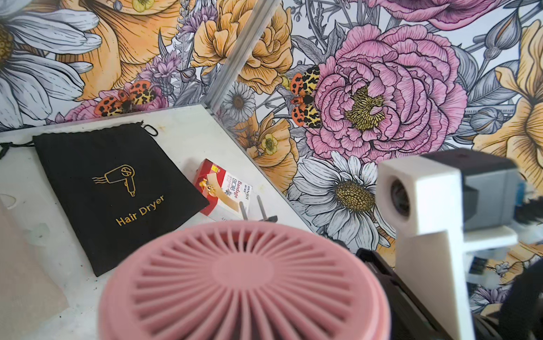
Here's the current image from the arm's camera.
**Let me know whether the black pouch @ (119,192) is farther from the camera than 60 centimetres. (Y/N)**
N

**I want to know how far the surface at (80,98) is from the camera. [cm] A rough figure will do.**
43 centimetres

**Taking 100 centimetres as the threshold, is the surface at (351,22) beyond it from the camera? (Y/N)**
N

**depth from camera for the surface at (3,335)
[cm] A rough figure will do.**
20 centimetres

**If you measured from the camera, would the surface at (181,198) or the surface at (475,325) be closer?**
The surface at (475,325)

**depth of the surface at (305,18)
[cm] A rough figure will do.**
64 centimetres

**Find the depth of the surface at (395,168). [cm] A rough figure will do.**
13 centimetres

